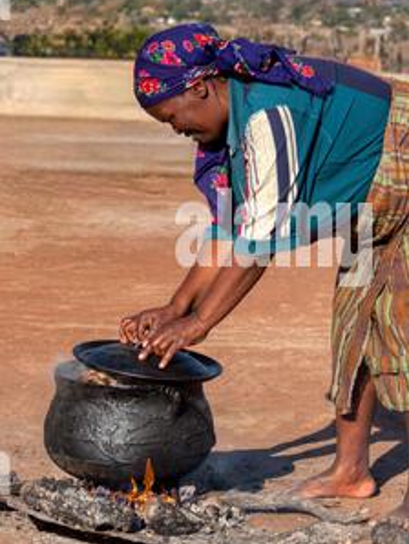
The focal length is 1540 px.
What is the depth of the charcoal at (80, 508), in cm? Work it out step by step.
Edge pixels: (19, 487), (144, 524)
True size ≈ 39.3 cm
Size in the image = √((144 − 19)² + (524 − 487)²) = 130 px
Depth = focal length × true size ÷ size in the image = 1540 × 39.3 ÷ 130 = 465.6 cm
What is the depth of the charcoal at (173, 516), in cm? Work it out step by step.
Edge pixels: (143, 515), (202, 526)
True size ≈ 18.5 cm
Size in the image = √((202 − 143)² + (526 − 515)²) = 60 px
Depth = focal length × true size ÷ size in the image = 1540 × 18.5 ÷ 60 = 474.8 cm
